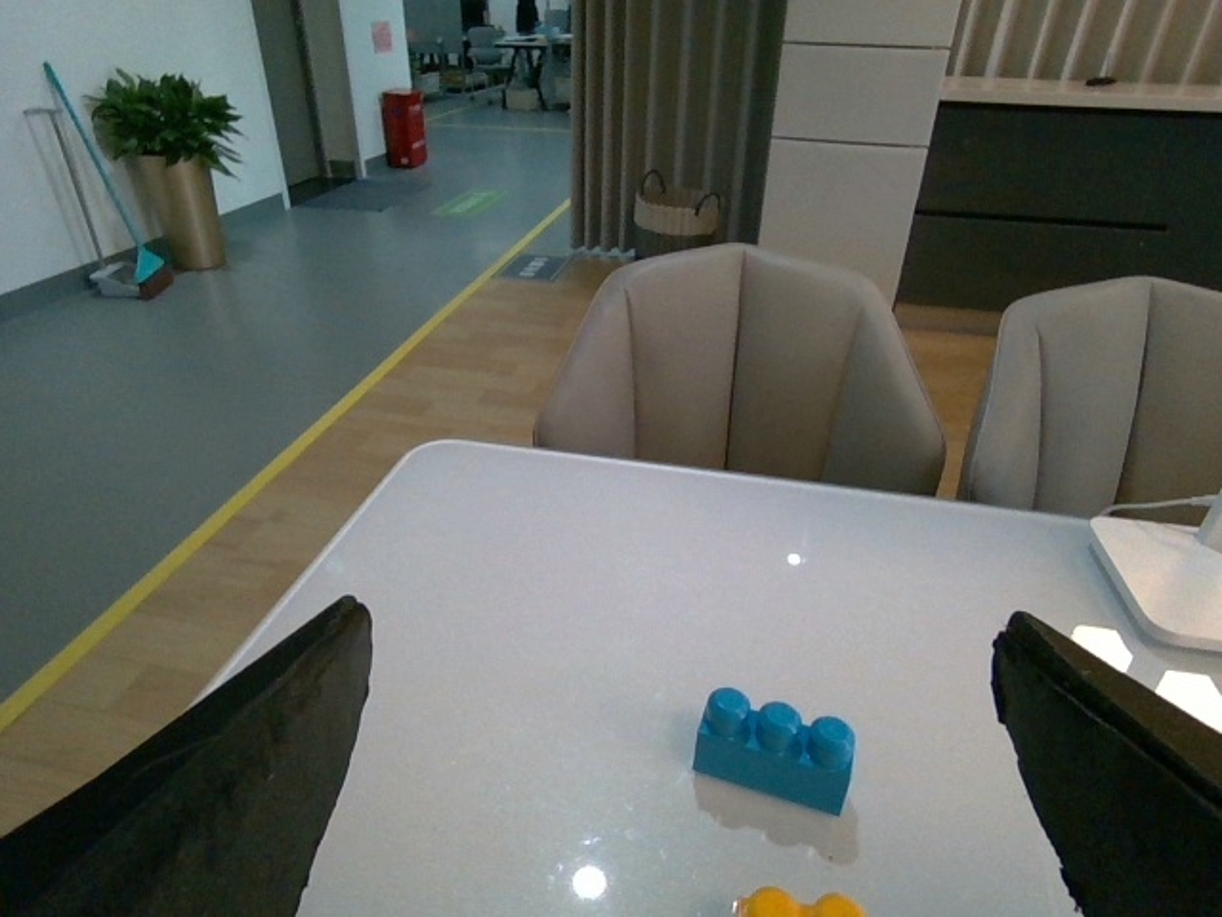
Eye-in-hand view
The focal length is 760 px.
<question>The length of the blue brick is what?
Options: 29.1 cm | 16.2 cm | 52.4 cm | 9.0 cm</question>
<answer>9.0 cm</answer>
